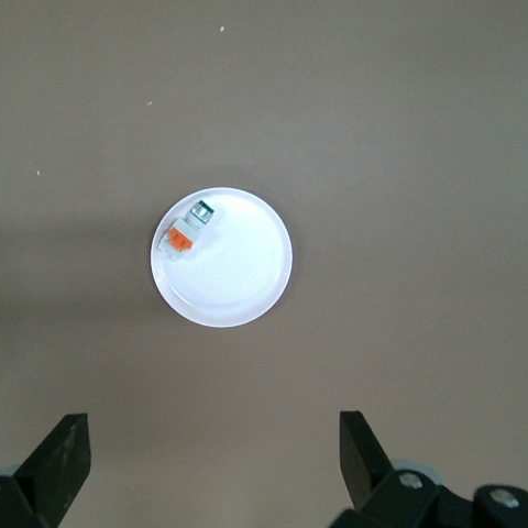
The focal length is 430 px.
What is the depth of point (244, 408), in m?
0.610
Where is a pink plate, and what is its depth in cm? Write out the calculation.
Location: (241, 292)
Edge pixels: (150, 250), (292, 264)
Apparent span = sqrt((292 - 150)^2 + (264 - 250)^2) = 143 px
Physical span ≈ 18.6 cm
Distance from the camera = focal length * physical span / apparent span = 430 * 18.6 / 143 = 55.9 cm
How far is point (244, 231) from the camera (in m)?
0.567
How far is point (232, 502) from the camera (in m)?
0.634
